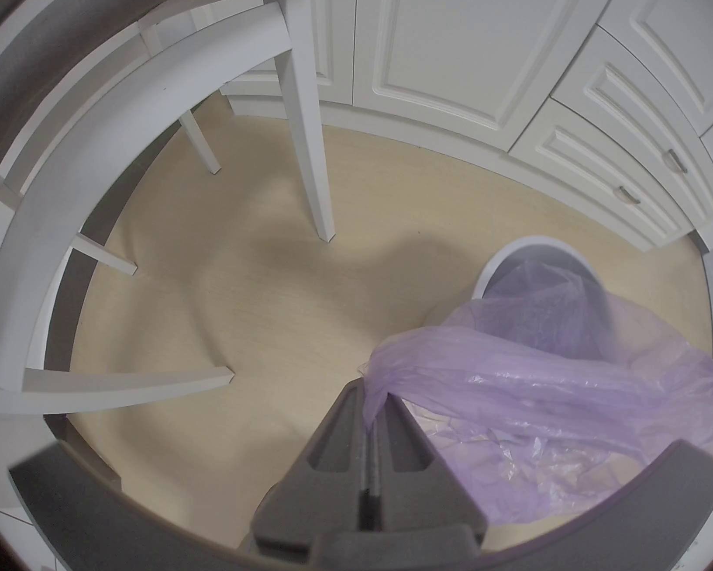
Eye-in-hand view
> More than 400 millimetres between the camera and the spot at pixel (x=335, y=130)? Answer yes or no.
yes
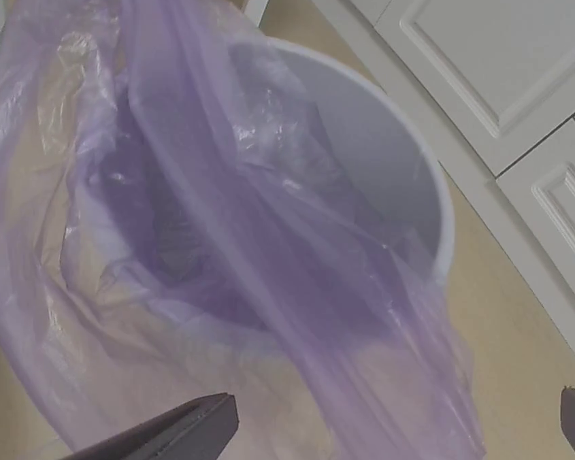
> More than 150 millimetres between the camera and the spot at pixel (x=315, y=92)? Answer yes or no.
yes
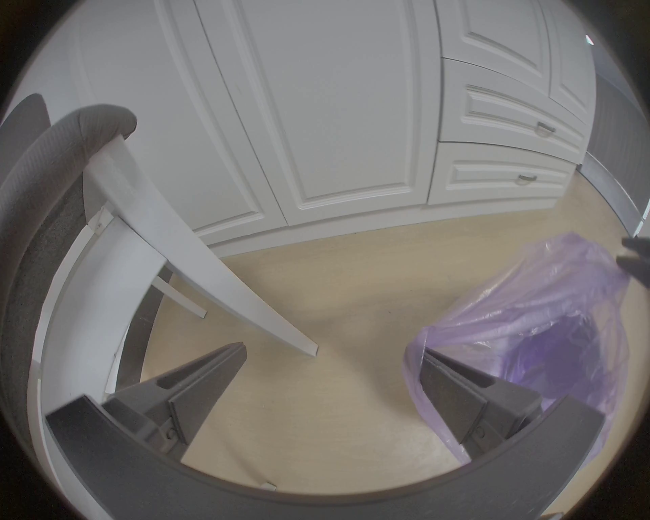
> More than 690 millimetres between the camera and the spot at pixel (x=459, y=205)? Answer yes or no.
no
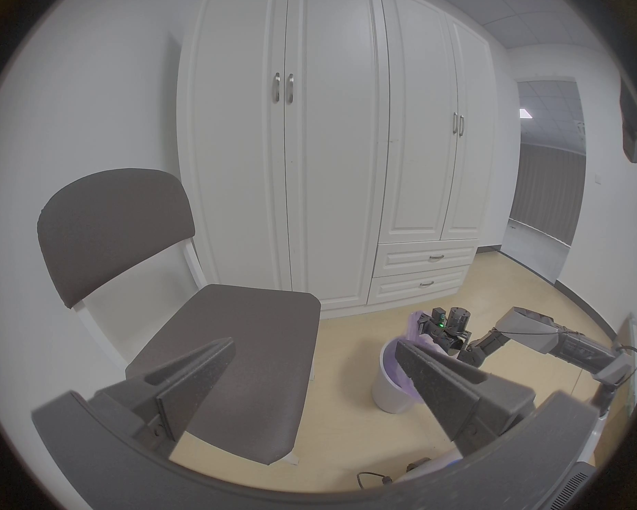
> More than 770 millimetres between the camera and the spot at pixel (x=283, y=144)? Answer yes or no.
no
